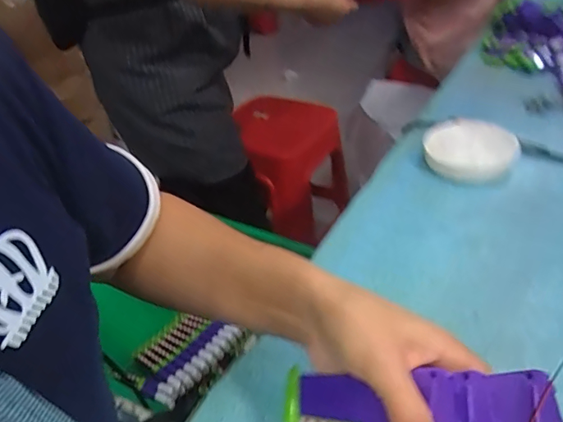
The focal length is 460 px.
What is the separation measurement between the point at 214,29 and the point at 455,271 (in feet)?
2.26

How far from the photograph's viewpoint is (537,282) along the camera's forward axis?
432 mm

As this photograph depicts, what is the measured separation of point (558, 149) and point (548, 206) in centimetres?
15.9

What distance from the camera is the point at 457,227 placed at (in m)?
0.50

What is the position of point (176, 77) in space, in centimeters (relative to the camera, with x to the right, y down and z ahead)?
(-20.2, -25.7, 89.3)

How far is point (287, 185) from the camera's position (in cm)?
156.7

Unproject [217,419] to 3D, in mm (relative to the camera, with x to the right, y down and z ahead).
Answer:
(-49, 159, 353)

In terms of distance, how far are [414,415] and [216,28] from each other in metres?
0.84

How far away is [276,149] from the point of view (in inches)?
62.53

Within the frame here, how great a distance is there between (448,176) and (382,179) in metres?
0.08

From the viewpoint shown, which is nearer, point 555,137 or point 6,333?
point 6,333

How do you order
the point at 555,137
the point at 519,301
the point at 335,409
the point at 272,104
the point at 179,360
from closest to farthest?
the point at 335,409 → the point at 519,301 → the point at 555,137 → the point at 179,360 → the point at 272,104

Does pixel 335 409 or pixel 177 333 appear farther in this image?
pixel 177 333

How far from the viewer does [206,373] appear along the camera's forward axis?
0.69m

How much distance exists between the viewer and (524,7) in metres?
0.98

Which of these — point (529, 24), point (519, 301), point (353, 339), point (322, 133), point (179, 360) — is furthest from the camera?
point (322, 133)

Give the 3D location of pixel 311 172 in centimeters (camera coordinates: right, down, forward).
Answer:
(9.7, -12.7, 150.3)

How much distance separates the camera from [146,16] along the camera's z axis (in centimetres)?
80.7

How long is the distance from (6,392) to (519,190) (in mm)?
520

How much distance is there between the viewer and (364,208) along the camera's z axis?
21.13 inches

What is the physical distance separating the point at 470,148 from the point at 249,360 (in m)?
0.38

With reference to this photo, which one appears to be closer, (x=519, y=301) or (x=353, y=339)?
(x=353, y=339)

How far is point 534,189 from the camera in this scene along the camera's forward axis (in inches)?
20.83
